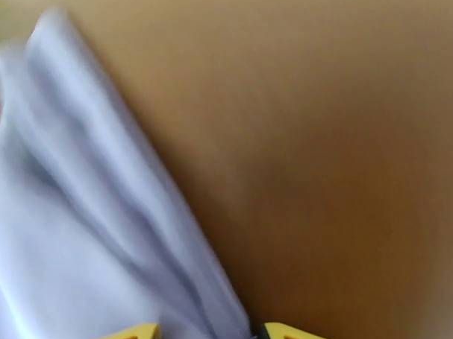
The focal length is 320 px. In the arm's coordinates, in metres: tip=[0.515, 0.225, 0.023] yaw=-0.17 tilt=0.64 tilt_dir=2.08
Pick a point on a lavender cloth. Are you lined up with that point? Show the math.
Lavender cloth: at (86, 247)
Spot straight below the gripper: (226, 325)
Gap right in the picture ≈ -0.052 m
Gap up in the picture ≈ 0.021 m
Picture right, in the arm's axes = (cos(yaw), sin(yaw)) = (cos(-0.17), sin(-0.17)) = (0.986, -0.169)
Picture up, in the arm's axes = (-sin(yaw), cos(yaw)) = (0.169, 0.986)
Move = gap right × picture right + gap up × picture up = -0.052 × (0.986, -0.169) + 0.021 × (0.169, 0.986) = (-0.048, 0.029) m
Goal = tip + move = (0.515, 0.225) + (-0.048, 0.029) = (0.467, 0.254) m
Length of the move = √((-0.048)² + 0.029²) = 0.056 m
Lined up (within 0.02 m)? 0.056 ≥ 0.02, so no
